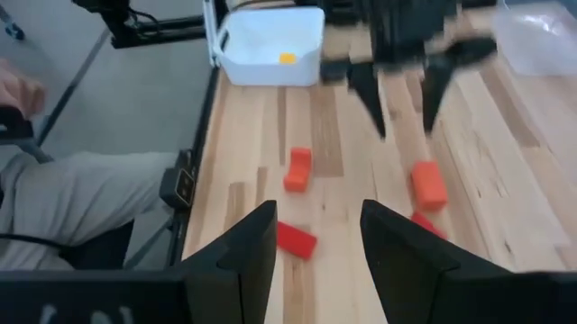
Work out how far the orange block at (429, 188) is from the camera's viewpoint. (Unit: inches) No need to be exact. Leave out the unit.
15
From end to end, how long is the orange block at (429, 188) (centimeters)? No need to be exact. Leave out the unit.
7
